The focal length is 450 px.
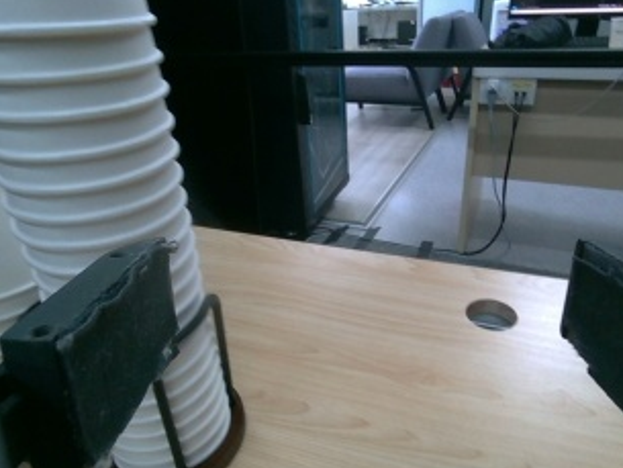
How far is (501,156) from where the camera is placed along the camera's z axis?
151.6 cm

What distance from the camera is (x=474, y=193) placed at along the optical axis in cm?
167.6

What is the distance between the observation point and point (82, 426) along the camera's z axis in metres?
0.064

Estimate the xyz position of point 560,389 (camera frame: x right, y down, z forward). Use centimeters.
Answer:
(20.4, 12.7, 35.3)

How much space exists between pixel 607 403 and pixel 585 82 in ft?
4.231

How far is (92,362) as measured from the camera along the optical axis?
66 millimetres

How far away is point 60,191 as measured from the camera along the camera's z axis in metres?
0.200

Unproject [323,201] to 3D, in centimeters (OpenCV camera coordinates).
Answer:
(5.9, -14.9, 202.2)

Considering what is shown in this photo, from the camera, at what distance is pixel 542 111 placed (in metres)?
1.398

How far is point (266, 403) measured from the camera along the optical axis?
0.367m

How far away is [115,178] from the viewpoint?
0.207 meters

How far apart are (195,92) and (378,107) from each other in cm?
277.0

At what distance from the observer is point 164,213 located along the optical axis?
9.19 inches

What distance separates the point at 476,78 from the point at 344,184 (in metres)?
0.983

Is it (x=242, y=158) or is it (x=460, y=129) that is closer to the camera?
(x=242, y=158)

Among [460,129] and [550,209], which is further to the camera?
[460,129]

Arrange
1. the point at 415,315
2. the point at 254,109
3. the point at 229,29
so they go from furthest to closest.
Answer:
the point at 254,109
the point at 229,29
the point at 415,315

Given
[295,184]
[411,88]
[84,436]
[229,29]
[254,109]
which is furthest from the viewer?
[411,88]

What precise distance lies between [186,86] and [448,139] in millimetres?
2073

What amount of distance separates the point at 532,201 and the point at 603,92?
0.886 m

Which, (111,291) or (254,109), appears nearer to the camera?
(111,291)

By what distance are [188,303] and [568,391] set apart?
12.09 inches

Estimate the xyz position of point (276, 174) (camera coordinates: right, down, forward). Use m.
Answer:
(-0.127, -0.221, 1.667)
